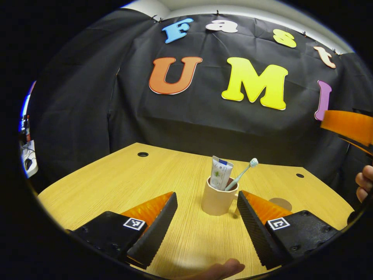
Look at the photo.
Point (x=288, y=78) is how far from the camera, in cm?
around 39.5 cm
Next: point (x=163, y=231) or the tabletop at (x=118, y=182), which is closer to the camera?
point (x=163, y=231)
Determine whether point (x=168, y=103) or point (x=240, y=228) is closer to the camera.
point (x=240, y=228)
Less than 130 cm from the camera: is that where point (x=178, y=128) is? Answer yes or no.
yes
Pick the nearer of point (x=126, y=103) and point (x=196, y=195).
point (x=196, y=195)
Give me the direct distance from the tabletop at (x=118, y=182) to point (x=126, y=103). I need it in cm.
around 52.4 cm
